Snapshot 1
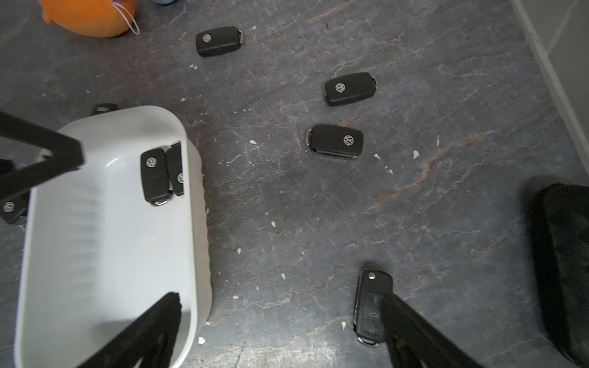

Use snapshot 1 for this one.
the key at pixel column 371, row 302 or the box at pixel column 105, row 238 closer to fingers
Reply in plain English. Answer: Closest is the key.
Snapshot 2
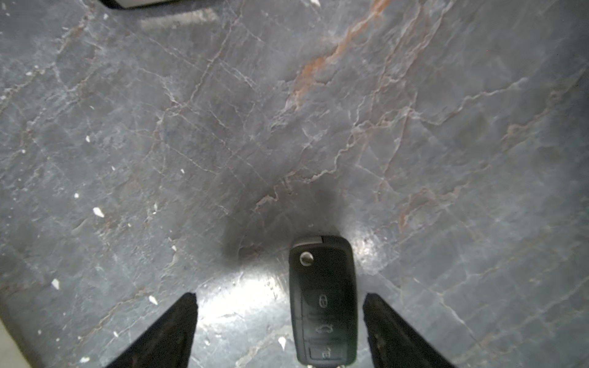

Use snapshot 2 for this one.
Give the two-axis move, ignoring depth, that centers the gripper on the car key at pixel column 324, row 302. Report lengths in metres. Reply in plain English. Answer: 0.019 m to the right and 0.005 m down, then it's aligned.
